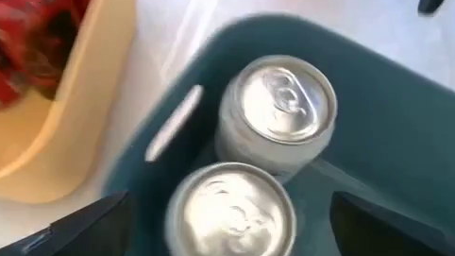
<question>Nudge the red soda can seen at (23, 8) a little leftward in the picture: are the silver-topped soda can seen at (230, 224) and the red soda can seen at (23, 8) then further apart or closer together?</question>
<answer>further apart</answer>
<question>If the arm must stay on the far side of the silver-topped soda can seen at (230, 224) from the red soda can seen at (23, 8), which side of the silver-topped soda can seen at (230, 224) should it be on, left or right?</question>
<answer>right</answer>
